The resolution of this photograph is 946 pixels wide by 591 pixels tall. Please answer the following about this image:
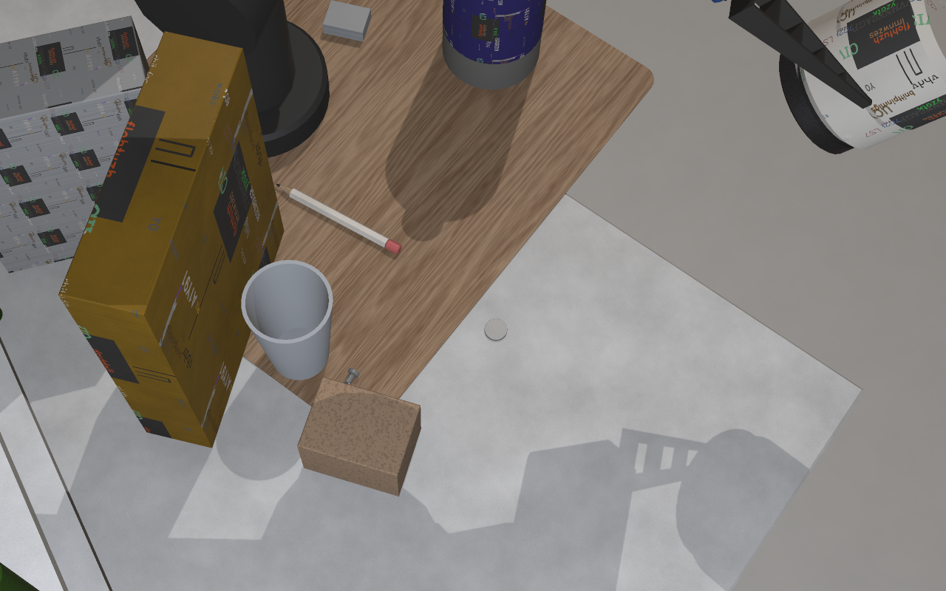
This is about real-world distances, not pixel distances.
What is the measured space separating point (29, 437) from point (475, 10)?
0.488 meters

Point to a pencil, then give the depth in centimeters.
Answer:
(342, 219), 109.9 centimeters

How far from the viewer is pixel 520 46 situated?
111.4 cm

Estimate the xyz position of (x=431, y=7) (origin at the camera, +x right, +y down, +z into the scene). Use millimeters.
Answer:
(-38, -264, 1198)

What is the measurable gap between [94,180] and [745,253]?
1.180 metres

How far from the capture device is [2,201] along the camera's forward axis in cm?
97.9

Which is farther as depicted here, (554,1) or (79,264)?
(554,1)

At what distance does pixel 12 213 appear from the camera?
3.276 feet

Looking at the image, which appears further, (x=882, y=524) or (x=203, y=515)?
(x=882, y=524)

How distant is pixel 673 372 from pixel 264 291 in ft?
1.099

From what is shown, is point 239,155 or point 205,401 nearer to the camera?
point 239,155

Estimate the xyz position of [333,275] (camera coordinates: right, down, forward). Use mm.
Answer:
(-116, -16, 1087)

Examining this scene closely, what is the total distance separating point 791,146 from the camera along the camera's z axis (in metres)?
2.022

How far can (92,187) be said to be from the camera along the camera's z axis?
0.996m

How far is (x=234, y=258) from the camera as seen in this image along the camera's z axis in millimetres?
959

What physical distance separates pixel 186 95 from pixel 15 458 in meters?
0.342

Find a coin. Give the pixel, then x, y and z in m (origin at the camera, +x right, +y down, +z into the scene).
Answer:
[495,329], at (0.018, 0.028, 1.071)

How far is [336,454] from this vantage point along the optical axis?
0.963m

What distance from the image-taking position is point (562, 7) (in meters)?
2.114
